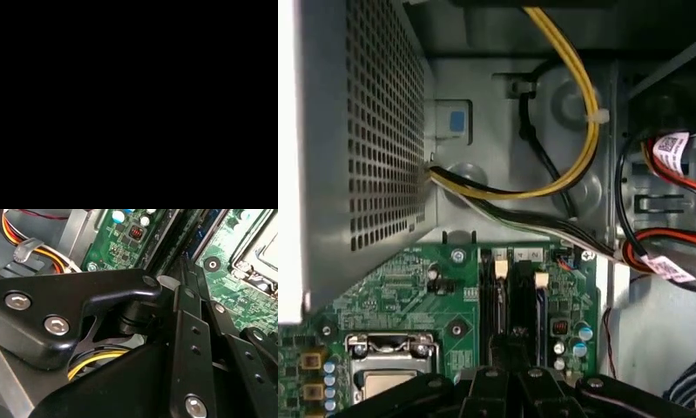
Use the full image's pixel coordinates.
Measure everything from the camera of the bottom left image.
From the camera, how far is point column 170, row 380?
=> 7.1 cm
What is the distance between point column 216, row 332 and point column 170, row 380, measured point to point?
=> 4.7 cm
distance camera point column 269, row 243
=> 17.2 cm
